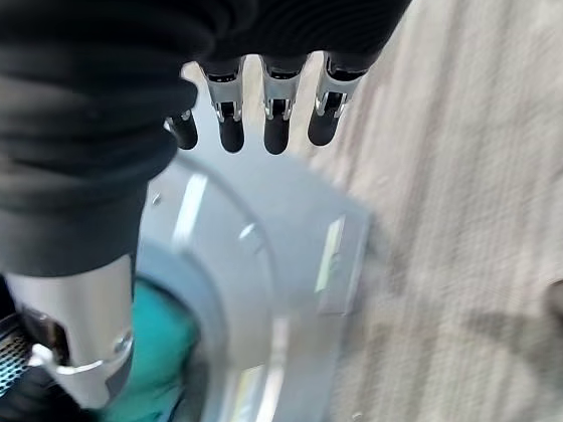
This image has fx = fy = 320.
point (326, 78) camera depth - 134mm
Distance (point (326, 78), point (146, 75)) - 98mm
point (146, 75) observed depth - 51mm
measured distance point (103, 317) to point (294, 45) - 80mm
point (437, 384) / point (35, 252) distance - 524mm
